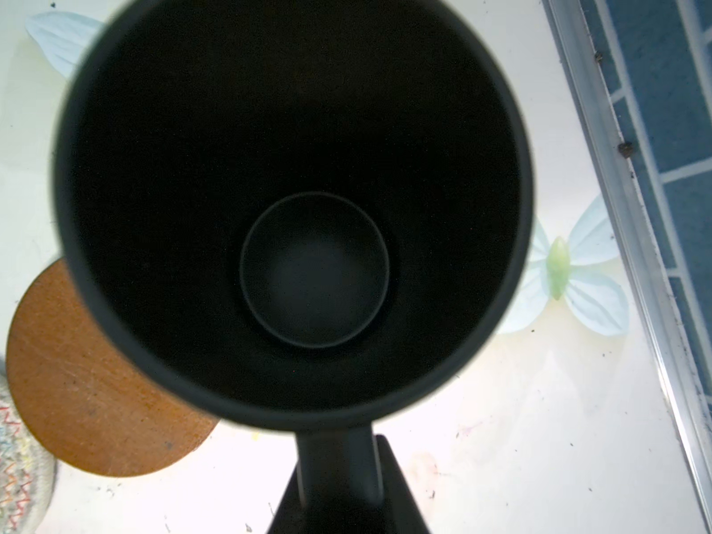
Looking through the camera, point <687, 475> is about 18.5 centimetres away.
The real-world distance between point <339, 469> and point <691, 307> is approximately 29.6 centimetres.
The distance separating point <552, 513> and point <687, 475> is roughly 8.6 centimetres.
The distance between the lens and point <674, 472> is 18.4 centimetres.
